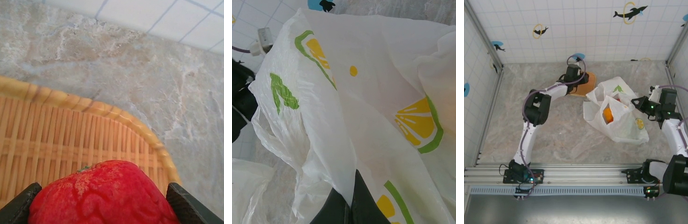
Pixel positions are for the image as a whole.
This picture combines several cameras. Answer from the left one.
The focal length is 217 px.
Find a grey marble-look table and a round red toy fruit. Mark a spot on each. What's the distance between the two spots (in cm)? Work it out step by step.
Grey marble-look table: pixel (185, 108), depth ≈ 22.5 cm
Round red toy fruit: pixel (105, 208), depth ≈ 5.8 cm
Offset in the image plane ≈ 9.4 cm
Depth offset = 22.5 - 5.8 = 16.7 cm
Total distance = sqrt(offset in the image plane^2 + depth offset^2) = sqrt(9.4^2 + 16.7^2) = 19.2 cm
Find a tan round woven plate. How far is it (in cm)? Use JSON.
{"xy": [8, 142], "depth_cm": 11.2}
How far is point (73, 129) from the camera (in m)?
0.134
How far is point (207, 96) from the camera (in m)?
0.255
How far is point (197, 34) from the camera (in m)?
0.308
